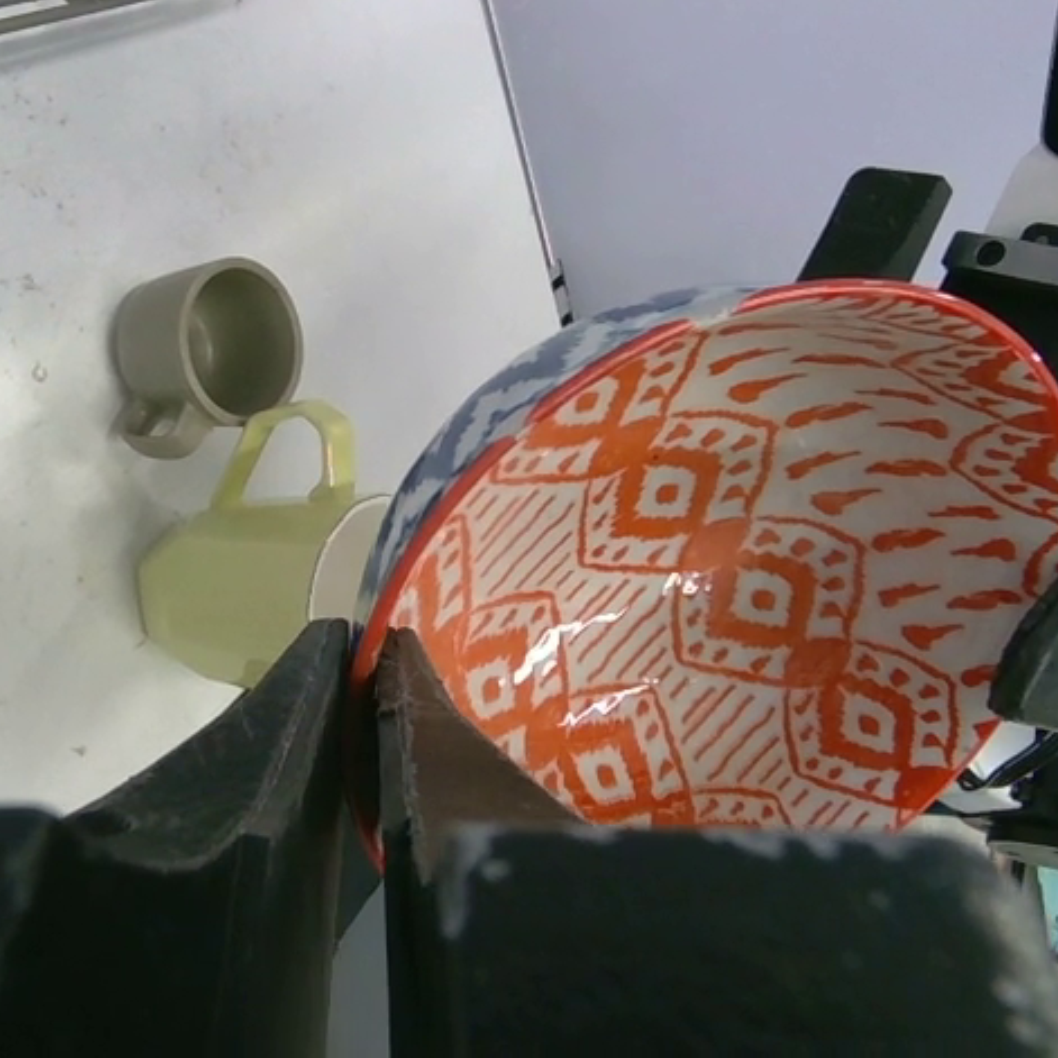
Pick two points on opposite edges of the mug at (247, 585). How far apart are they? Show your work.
Physical size ≈ 11.3 cm
Edge pixels: (188, 664), (353, 446)
Apparent size = √((353 − 188)² + (664 − 446)²) = 273 px
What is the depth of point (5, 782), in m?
0.367
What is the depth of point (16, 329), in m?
0.365
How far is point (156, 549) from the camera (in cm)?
40.9
